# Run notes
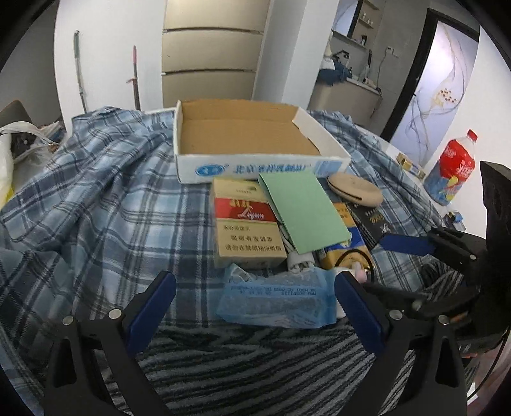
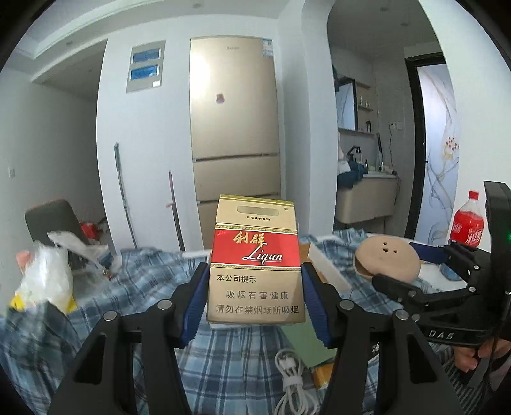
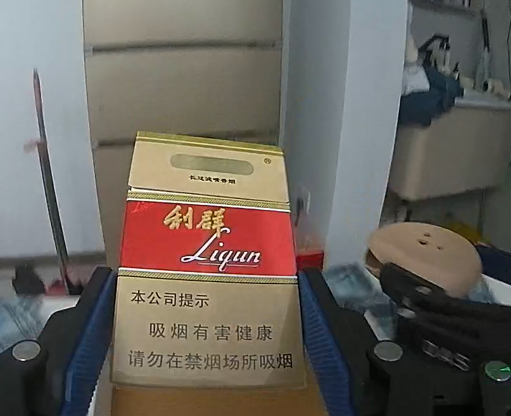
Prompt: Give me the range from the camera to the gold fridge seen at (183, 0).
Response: 84.9 centimetres.

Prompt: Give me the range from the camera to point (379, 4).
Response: 109.3 centimetres.

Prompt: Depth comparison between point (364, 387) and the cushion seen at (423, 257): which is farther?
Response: The cushion seen at (423, 257).

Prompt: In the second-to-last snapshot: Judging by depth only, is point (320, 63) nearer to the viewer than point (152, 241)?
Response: Yep.

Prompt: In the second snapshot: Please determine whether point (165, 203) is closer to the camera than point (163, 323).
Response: Nope.

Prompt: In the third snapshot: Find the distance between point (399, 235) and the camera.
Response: 24.8 centimetres.

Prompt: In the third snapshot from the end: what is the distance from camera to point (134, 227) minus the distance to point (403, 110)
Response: -112.8 centimetres.

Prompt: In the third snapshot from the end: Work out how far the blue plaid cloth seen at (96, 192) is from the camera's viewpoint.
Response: 16.0 centimetres.

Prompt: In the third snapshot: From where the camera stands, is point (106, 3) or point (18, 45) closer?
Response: Point (106, 3).

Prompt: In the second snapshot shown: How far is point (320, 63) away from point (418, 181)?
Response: 145.6 centimetres.

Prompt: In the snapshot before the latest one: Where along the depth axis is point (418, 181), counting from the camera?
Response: 144.9 centimetres.

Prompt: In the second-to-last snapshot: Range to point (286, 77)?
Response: 138.7 centimetres.

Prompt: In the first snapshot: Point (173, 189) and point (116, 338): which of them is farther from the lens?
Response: Point (173, 189).

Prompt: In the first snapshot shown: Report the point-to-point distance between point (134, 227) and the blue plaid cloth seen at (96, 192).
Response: 6.4 centimetres.

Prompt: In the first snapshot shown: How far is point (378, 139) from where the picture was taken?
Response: 49.3 centimetres.

